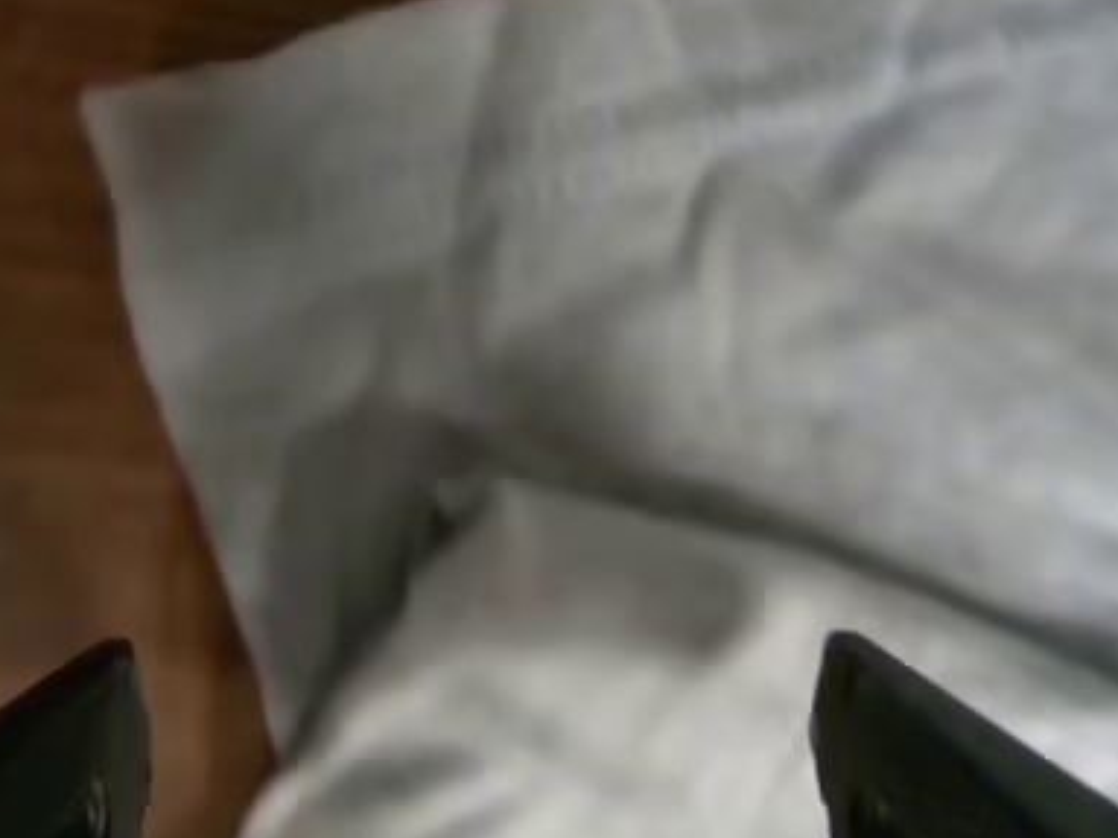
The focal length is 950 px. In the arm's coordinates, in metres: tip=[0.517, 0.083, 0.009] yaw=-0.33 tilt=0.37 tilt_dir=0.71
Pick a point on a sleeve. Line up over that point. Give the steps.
Sleeve: pixel (424, 205)
Where the gripper would land: (454, 629)
Error right in the picture ≈ -0.004 m
Error up in the picture ≈ 0.047 m
Picture right, in the arm's axes = (cos(yaw), sin(yaw)) = (cos(-0.33), sin(-0.33)) = (0.946, -0.324)
Picture up, in the arm's axes = (-sin(yaw), cos(yaw)) = (0.324, 0.946)
Move = error right × picture right + error up × picture up = -0.004 × (0.946, -0.324) + 0.047 × (0.324, 0.946) = (0.011, 0.046) m
Target = tip + move = (0.517, 0.083) + (0.011, 0.046) = (0.528, 0.129) m
Length of the move = √(0.011² + 0.046²) = 0.047 m
Already lined up (within 0.02 m)? 0.047 ≥ 0.02, so no
